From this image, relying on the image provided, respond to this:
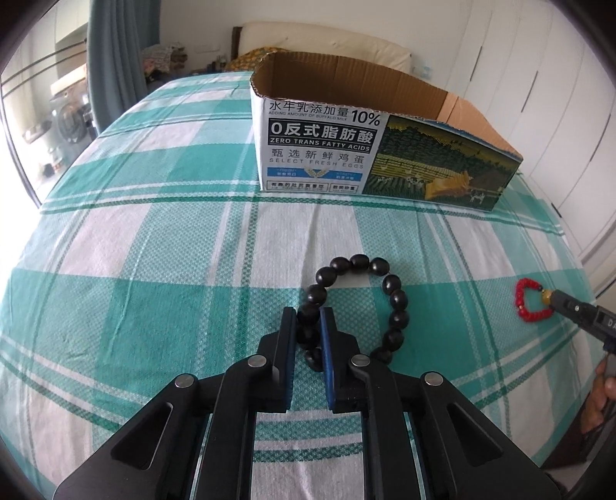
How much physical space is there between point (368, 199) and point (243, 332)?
0.495ft

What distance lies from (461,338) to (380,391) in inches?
4.28

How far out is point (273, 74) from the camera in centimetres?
25.1

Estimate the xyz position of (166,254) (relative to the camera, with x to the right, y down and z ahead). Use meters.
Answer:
(-0.095, -0.001, 0.142)

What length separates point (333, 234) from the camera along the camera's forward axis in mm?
171

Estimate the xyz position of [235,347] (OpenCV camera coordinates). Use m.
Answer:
(-0.037, 0.049, 0.115)

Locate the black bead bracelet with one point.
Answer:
[393, 288]

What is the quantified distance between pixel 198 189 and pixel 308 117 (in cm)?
11.0

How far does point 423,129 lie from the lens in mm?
145

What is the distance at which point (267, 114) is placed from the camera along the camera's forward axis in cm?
13.5

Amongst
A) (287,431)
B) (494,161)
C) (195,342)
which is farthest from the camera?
(494,161)

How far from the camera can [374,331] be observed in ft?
0.424

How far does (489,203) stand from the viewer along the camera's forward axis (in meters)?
0.216

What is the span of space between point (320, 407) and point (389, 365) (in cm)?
4.6

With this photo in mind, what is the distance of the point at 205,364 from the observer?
0.106 metres

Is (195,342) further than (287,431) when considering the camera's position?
Yes

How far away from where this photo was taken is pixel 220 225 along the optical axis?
16.3 cm
